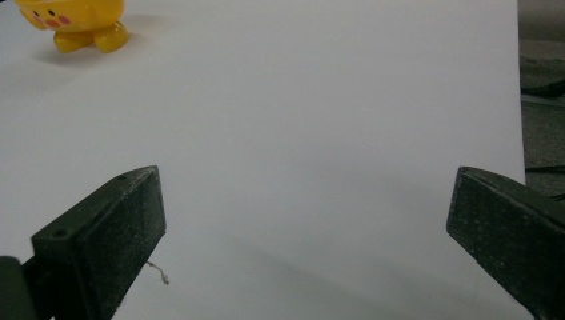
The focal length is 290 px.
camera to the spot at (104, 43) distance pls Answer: about 30.5 cm
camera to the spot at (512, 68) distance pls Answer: about 18.5 cm
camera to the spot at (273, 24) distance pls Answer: about 28.9 cm
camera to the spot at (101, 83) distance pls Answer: about 26.6 cm
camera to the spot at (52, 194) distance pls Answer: about 17.7 cm
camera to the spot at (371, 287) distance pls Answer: about 11.3 cm
